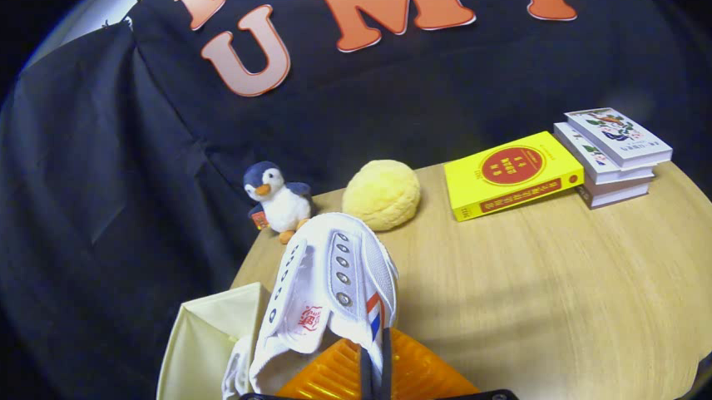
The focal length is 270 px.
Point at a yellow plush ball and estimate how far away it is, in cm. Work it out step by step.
Position in the image: (379, 200)
Edges: (354, 175), (414, 213)
Size in pixels = sqrt((414 - 354)**2 + (213 - 175)**2) = 71 px
Physical size ~ 14.7 cm
Depth = focal length * physical size / size in pixels = 270 * 14.7 / 71 = 55.9 cm
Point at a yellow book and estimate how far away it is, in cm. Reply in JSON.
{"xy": [527, 168], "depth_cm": 45.6}
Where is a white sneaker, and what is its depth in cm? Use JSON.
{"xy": [335, 283], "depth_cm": 14.3}
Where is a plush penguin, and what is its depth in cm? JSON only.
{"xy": [284, 197], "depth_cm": 64.9}
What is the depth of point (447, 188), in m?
0.587
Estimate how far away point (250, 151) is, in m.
0.875
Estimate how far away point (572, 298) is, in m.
0.295
